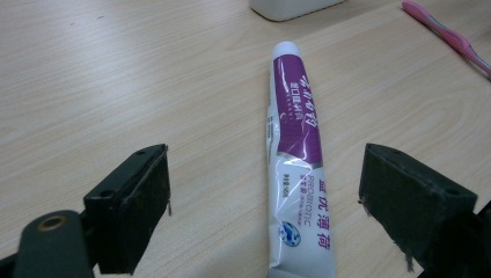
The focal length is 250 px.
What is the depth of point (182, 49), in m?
0.27
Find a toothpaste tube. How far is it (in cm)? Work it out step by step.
Position in the image: (295, 156)
Edge pixels: (268, 159), (322, 159)
Span in pixels = 322 - 268 = 54 px
Real span: about 3.4 cm
Depth = focal length * real span / span in pixels = 250 * 3.4 / 54 = 15.7 cm
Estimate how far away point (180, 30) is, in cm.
29.3
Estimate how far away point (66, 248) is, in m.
0.05
